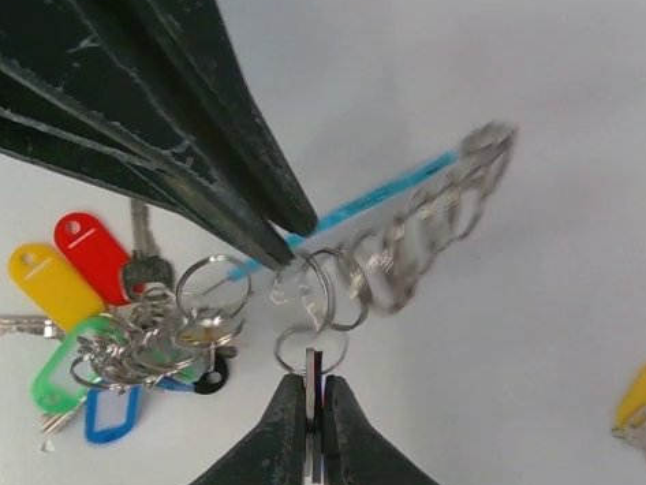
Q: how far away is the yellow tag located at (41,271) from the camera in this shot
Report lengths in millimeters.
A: 263 mm
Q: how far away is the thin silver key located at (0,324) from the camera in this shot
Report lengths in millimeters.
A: 261 mm
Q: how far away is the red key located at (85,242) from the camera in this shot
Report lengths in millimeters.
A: 268 mm
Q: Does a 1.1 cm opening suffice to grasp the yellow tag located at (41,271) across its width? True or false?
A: false
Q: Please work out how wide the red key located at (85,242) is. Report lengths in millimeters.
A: 22 mm
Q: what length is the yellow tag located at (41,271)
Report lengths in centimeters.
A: 4.3 cm
